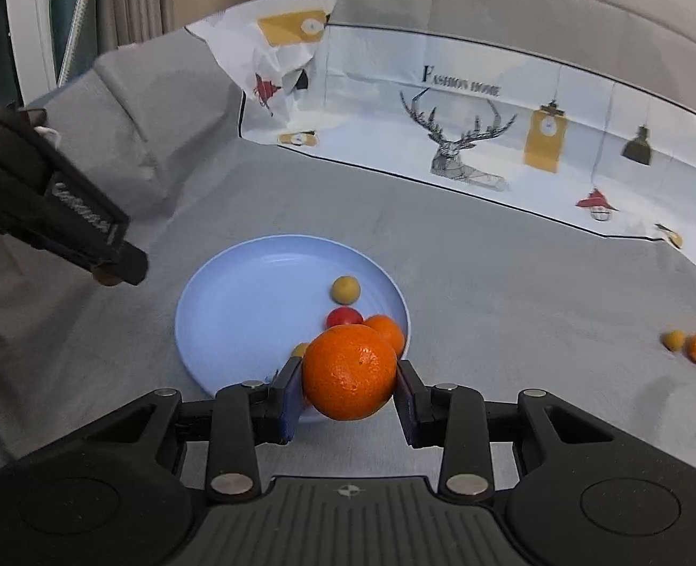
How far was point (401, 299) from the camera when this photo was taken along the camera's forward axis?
343 mm

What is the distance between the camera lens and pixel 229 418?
8.0 centimetres

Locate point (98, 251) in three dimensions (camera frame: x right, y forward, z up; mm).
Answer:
(-91, 126, 11)

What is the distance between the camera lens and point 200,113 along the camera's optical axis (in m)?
0.429

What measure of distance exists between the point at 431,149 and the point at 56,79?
3.086ft

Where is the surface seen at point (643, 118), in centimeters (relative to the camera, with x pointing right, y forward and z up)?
(46.9, 46.5, 25.7)

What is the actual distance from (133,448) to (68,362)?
0.304 metres

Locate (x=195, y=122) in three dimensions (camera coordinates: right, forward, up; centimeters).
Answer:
(-18.1, 42.1, 18.9)

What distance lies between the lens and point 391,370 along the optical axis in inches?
5.09

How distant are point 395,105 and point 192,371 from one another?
0.525 meters

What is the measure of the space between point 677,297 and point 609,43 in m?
0.389

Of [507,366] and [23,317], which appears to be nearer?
[23,317]

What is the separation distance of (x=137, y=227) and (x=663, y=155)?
29.97 inches

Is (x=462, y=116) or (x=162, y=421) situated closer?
(x=162, y=421)

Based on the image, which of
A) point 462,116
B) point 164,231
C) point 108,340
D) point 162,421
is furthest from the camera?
point 462,116

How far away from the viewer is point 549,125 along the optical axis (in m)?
0.539

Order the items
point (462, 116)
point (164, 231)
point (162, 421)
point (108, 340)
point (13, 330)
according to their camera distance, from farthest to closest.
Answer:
point (462, 116)
point (164, 231)
point (108, 340)
point (13, 330)
point (162, 421)

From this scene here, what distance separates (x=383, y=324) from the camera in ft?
1.007

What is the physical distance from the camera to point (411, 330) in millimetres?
352

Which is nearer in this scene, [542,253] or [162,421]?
[162,421]

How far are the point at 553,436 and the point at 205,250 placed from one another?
388 millimetres

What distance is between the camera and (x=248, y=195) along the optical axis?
1.560ft

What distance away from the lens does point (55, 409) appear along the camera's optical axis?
0.831 ft
